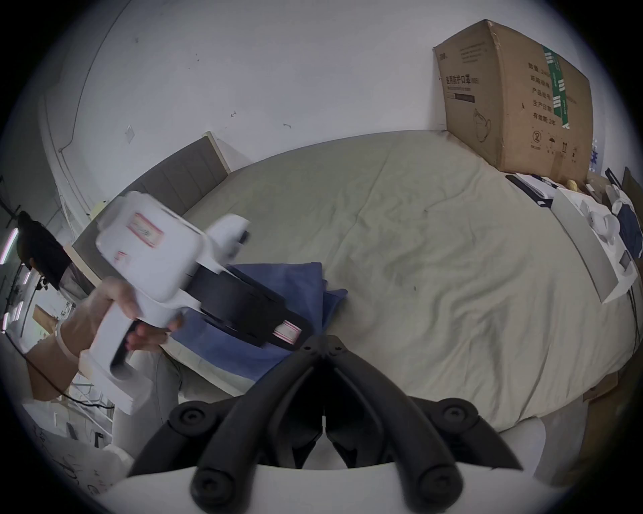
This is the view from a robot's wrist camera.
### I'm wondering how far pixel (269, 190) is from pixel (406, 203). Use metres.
Approximately 0.468 meters.

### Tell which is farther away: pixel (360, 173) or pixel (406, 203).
Pixel (360, 173).

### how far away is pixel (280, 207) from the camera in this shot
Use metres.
Approximately 0.508 meters.

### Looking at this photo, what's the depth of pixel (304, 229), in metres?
Approximately 0.395 meters.

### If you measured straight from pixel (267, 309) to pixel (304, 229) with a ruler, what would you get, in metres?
Approximately 0.261 meters.

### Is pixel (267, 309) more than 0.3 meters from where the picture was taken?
No.

